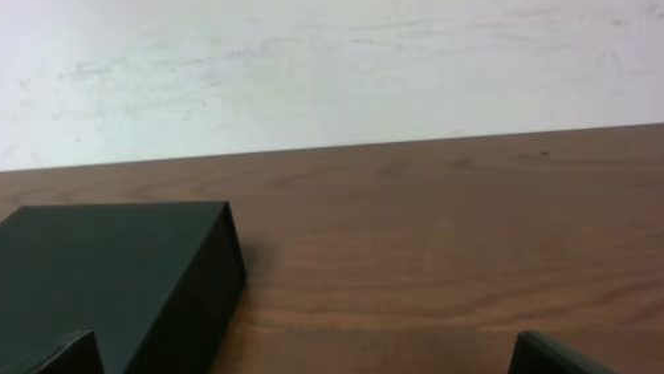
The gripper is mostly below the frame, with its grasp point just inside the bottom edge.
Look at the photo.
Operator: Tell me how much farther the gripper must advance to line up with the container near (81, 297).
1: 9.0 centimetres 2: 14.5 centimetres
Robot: 2: 14.5 centimetres
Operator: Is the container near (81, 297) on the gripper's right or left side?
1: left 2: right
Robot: 1: left
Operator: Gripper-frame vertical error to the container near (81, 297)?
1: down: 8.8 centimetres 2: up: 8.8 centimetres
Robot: 1: down: 8.8 centimetres
